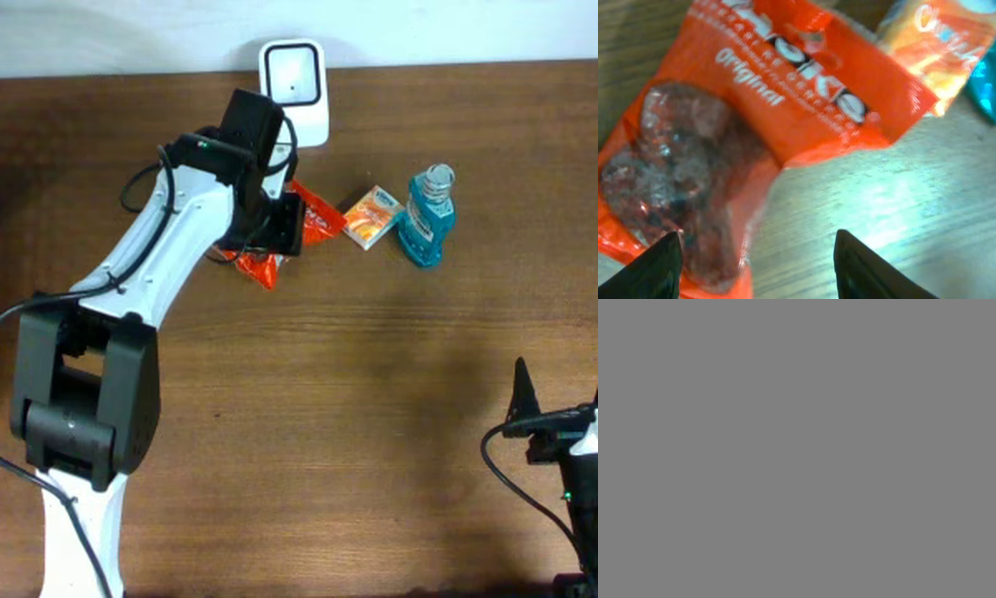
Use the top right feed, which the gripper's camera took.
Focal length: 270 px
How far is the orange snack packet seen at (743,141) from the end of the gripper fingers?
1. 27 millimeters
2. 40 millimeters
2
